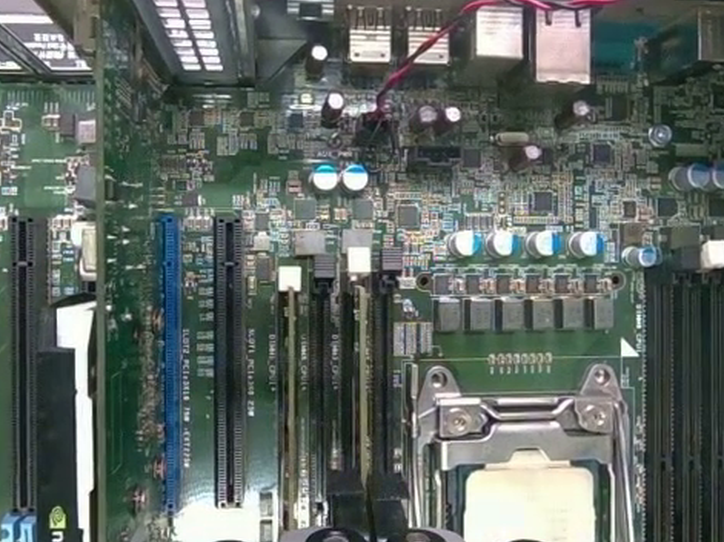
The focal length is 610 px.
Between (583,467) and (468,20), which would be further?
(583,467)

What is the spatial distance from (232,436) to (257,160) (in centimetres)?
8.8

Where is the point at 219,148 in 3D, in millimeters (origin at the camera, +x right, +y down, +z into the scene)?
(-46, -39, 192)

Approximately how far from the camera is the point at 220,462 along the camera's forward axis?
190mm

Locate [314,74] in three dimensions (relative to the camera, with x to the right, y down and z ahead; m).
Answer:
(-0.015, -0.063, 0.194)

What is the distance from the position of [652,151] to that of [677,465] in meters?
0.108

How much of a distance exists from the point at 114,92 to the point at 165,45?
3.7 centimetres

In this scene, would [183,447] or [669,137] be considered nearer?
[183,447]

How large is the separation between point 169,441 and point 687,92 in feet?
0.682

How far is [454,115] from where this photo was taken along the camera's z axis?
19.0 cm

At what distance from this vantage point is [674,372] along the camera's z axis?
0.700ft

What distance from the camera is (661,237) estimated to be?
212 millimetres

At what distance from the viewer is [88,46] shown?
12.1cm

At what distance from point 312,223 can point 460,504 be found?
0.102 meters

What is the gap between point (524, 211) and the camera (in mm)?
206

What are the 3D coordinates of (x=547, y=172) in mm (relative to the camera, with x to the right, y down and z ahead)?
(62, -33, 207)

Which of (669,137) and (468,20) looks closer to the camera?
(468,20)

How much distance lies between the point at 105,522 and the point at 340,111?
129mm

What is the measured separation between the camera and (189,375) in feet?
0.627

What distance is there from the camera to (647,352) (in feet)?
0.696

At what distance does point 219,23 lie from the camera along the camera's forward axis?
145mm
